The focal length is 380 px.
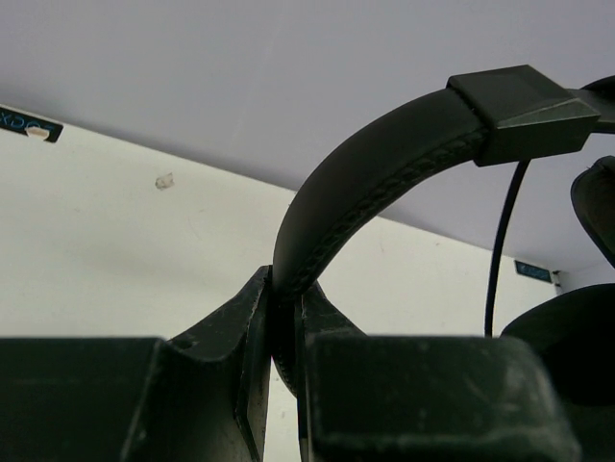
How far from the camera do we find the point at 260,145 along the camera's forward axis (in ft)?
1.88

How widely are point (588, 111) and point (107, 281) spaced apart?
51.1cm

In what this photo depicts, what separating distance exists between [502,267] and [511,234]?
8.2cm

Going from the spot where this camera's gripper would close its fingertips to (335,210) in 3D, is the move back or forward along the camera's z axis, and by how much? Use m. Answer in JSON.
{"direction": "back", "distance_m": 0.055}

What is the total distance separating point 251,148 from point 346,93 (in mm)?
177

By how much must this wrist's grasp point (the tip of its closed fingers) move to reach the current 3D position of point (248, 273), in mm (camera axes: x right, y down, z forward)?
(-71, 41, 407)

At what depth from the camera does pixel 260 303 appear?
0.339 feet

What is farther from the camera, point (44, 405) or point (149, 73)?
point (149, 73)

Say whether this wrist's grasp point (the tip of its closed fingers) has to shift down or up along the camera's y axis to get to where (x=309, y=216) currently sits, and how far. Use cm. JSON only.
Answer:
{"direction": "up", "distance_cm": 2.2}

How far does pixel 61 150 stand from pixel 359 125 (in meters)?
0.42

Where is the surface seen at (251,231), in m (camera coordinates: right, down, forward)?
(-0.076, -0.005, 0.586)

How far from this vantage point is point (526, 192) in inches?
24.20

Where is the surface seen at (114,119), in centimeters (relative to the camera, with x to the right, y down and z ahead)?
(-26.9, -16.6, 54.3)

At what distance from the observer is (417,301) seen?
0.66 m

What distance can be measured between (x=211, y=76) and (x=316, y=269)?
1.417 feet

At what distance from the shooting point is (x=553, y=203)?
2.082 ft

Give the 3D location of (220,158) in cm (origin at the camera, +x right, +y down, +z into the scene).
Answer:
(-12.8, -12.2, 60.4)

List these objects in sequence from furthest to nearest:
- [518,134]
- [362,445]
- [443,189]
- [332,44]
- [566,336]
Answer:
[443,189] > [332,44] > [566,336] > [518,134] > [362,445]

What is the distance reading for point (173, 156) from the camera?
58.7 cm

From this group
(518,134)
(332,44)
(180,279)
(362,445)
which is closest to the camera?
(362,445)

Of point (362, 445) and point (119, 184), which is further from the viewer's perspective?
point (119, 184)

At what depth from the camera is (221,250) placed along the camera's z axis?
0.56 meters

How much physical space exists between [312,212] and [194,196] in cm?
50.3

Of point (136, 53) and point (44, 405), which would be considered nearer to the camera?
point (44, 405)

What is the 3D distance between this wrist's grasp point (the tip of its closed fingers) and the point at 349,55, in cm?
35.8

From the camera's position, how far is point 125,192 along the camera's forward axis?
1.754ft

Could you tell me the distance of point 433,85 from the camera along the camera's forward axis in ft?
1.48
